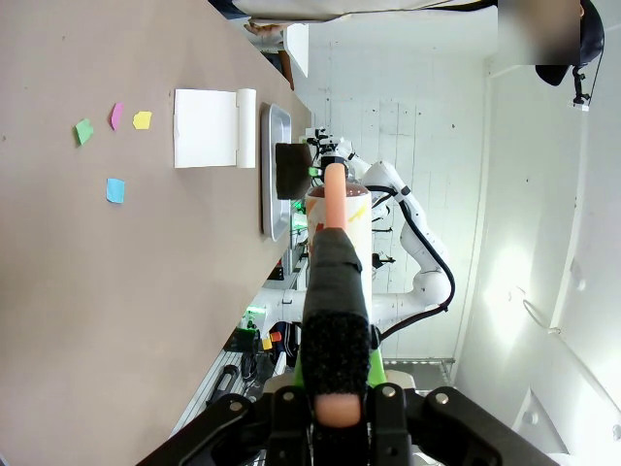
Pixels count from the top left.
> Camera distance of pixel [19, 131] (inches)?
about 6.9 inches
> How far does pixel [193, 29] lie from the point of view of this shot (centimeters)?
about 41.7 centimeters
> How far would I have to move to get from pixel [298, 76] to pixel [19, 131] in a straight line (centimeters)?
about 397.4 centimeters
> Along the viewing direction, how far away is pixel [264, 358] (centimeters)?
about 130.6 centimeters
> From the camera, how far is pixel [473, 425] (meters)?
about 0.077 meters
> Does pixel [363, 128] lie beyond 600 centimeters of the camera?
no
